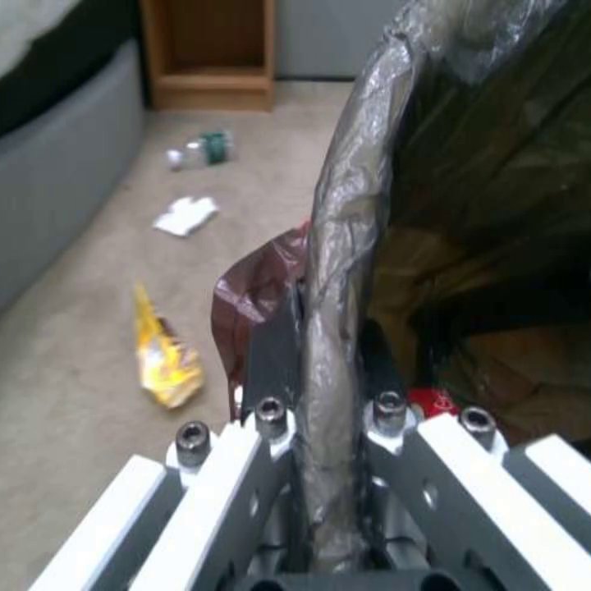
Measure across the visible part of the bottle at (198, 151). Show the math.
Physical span ≈ 17.2 cm
Endpoints: (168, 159), (232, 143)
Span in the image = √((232 − 168)² + (159 − 143)²) = 66 px
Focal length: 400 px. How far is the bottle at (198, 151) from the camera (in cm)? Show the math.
Depth = focal length × physical span / span in the image = 400 × 17.2 / 66 = 104.2 cm
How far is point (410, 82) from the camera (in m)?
0.10
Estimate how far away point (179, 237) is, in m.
0.83
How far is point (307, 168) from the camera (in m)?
1.05
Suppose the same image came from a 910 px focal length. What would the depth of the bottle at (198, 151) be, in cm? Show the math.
Depth = focal length × physical span / span in the image = 910 × 17.2 / 66 = 237.2 cm
